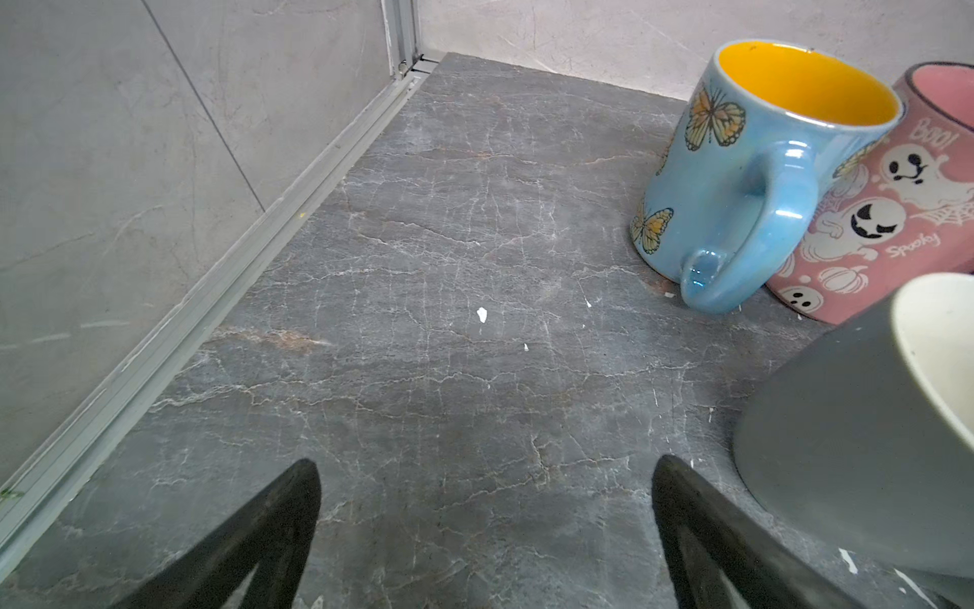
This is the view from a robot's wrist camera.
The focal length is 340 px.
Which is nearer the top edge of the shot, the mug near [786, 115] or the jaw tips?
The mug near [786, 115] is closer to the top edge than the jaw tips.

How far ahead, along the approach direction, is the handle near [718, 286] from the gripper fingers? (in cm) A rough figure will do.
Close to 9 cm.

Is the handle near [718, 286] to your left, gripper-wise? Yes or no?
No

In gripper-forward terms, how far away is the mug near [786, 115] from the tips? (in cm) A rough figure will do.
The mug near [786, 115]: 10 cm.

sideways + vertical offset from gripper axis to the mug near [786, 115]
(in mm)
Shift 130 mm to the right and 84 mm up.

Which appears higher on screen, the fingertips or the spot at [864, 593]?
In the picture, the fingertips appear higher than the spot at [864, 593].

